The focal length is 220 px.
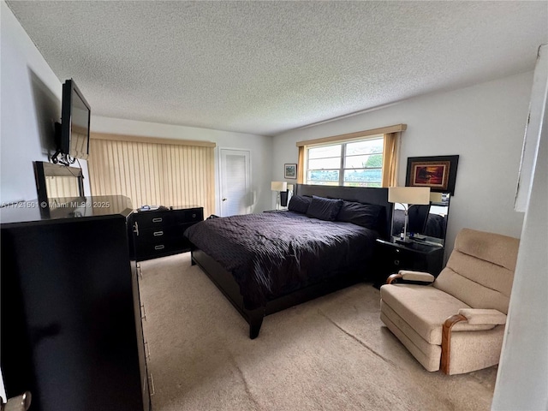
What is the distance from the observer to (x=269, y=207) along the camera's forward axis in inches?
235

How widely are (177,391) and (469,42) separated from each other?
10.7 ft

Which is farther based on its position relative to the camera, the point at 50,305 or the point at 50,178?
the point at 50,178

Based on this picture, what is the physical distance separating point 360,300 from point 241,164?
3.96m

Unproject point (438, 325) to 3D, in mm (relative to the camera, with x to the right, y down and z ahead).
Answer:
(1161, 847, 1575)

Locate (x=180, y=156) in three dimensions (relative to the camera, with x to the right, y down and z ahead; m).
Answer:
(-1.89, -0.99, 4.50)

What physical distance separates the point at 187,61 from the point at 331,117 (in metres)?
2.67

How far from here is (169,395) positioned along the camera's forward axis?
1473mm

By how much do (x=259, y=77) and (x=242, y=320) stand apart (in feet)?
8.05

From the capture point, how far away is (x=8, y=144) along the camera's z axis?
3.86 feet

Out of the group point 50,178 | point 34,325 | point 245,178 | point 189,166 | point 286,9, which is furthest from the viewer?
point 245,178

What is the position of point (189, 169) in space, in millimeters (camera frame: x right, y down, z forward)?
(-1754, -739, 4652)

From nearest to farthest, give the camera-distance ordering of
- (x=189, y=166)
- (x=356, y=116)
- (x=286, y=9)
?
1. (x=286, y=9)
2. (x=356, y=116)
3. (x=189, y=166)

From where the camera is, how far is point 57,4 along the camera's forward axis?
1301 mm

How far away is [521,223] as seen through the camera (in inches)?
89.0

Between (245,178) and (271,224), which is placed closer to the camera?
(271,224)

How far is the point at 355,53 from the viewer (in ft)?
6.01

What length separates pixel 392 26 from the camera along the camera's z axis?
1509 millimetres

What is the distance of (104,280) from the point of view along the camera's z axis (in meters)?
0.93

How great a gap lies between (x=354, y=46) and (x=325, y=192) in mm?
2687

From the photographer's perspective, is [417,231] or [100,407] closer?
[100,407]

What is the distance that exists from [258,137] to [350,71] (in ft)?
11.9

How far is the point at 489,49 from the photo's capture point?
1.78 m
